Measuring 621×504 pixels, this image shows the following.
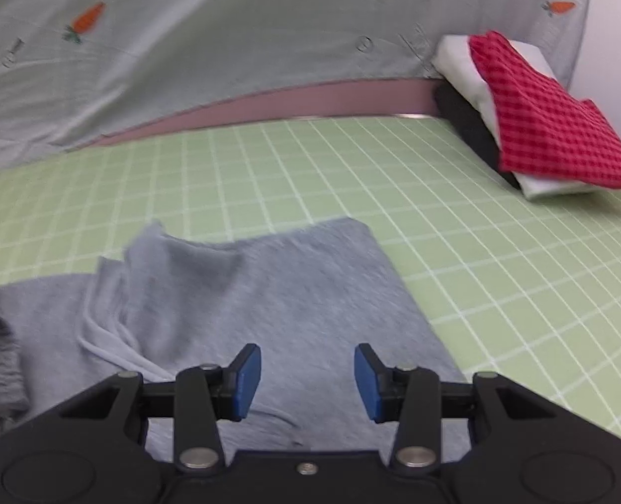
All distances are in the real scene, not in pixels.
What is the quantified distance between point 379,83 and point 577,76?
40.9 cm

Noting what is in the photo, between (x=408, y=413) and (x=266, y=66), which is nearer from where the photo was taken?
(x=408, y=413)

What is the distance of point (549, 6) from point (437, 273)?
0.632 meters

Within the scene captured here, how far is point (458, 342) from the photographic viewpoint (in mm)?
245

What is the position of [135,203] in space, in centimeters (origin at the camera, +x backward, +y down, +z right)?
(-36.0, -5.2, -18.4)

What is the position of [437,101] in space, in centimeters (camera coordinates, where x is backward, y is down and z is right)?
(-59.4, -26.8, 22.5)

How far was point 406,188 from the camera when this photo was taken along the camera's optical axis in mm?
406

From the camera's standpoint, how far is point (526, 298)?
28.0 cm

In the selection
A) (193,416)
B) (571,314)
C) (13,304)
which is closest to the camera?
(193,416)

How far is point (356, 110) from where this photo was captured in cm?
57.8

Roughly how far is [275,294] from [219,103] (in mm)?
374

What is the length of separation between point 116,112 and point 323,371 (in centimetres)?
46.2

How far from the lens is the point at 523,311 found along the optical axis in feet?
0.883

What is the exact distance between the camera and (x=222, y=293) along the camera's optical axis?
25.4 centimetres

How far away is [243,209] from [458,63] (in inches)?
16.76

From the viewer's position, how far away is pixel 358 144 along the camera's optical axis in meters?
0.490

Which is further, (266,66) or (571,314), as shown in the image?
(266,66)

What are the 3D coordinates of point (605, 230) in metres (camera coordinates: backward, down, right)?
(-0.378, -0.031, 0.392)

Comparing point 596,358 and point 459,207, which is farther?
point 459,207

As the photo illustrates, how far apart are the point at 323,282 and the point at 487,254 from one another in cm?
16.9

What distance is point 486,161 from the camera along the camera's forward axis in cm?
48.3

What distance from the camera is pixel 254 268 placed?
0.269 metres

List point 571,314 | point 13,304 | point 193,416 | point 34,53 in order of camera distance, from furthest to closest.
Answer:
point 34,53 → point 571,314 → point 13,304 → point 193,416
